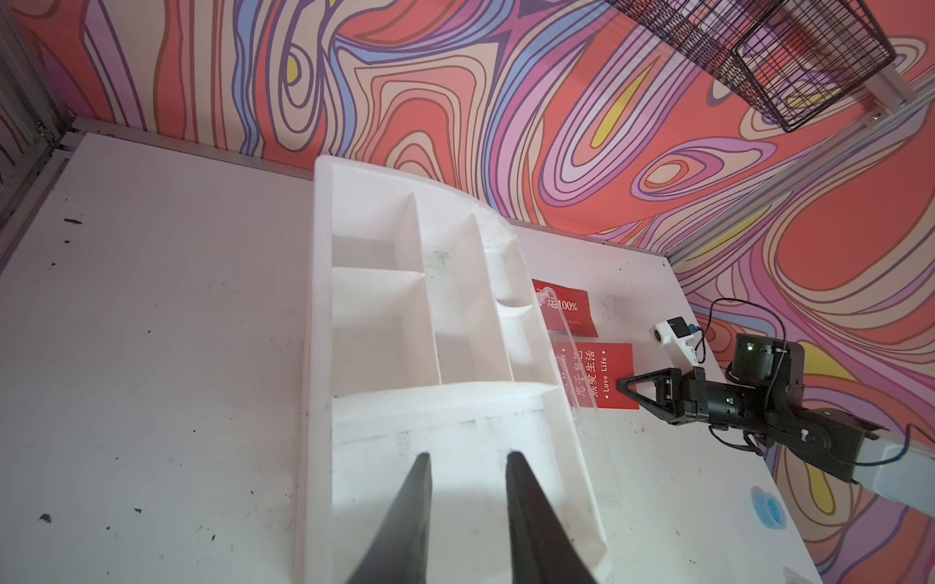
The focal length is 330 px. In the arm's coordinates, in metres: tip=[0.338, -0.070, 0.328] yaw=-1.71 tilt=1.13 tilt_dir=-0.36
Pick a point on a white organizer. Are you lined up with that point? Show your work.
White organizer: at (433, 370)
Where the gripper would land, going straight down: (382, 499)
Error right in the picture ≈ 0.009 m
Error up in the picture ≈ 0.053 m
Picture right, in the arm's axes = (cos(yaw), sin(yaw)) = (cos(-1.71), sin(-1.71)) = (-0.139, -0.990)
Picture up, in the arm's axes = (-sin(yaw), cos(yaw)) = (0.990, -0.139)
Move = error right · picture right + error up · picture up = 0.009 · (-0.139, -0.990) + 0.053 · (0.990, -0.139) = (0.051, -0.016) m
Goal = tip + move = (0.338, -0.070) + (0.051, -0.016) = (0.389, -0.086) m
Length of the move = √(0.051² + (-0.016)²) = 0.053 m
Lined up (within 0.02 m)? 0.053 ≥ 0.02, so no
